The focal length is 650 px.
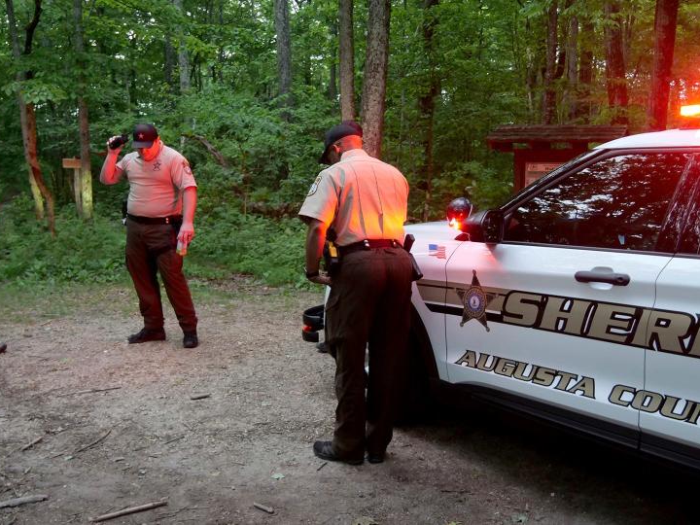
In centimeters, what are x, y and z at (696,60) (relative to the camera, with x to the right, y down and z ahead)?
(1079, -628, 1988)

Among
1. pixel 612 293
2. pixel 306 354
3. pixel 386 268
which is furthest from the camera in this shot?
pixel 306 354

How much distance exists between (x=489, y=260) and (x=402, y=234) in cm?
49

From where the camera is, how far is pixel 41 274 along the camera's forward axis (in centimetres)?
964

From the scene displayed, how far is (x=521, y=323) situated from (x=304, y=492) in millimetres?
1404

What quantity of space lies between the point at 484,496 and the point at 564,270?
4.02 ft

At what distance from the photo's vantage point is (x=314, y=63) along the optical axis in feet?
86.8

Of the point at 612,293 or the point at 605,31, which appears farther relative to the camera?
the point at 605,31

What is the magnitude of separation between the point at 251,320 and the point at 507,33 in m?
12.2

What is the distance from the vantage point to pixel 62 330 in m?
6.68

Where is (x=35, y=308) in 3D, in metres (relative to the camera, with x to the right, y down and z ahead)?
(-3.71, 0.55, 7.70)

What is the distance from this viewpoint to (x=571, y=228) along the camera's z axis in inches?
129

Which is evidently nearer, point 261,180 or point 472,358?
point 472,358

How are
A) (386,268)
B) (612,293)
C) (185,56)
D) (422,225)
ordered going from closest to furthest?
(612,293) → (386,268) → (422,225) → (185,56)

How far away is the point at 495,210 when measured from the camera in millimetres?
3464

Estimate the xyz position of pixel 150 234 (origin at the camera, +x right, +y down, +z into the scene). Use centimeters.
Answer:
(-176, -24, 574)

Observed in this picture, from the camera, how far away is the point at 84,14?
12.2 metres

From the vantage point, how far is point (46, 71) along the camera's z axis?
10710mm

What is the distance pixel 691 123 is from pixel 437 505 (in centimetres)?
227

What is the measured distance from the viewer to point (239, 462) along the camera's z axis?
367 centimetres

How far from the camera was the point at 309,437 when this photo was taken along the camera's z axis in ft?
13.2

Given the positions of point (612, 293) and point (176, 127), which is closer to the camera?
point (612, 293)

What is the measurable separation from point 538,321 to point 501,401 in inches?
19.9
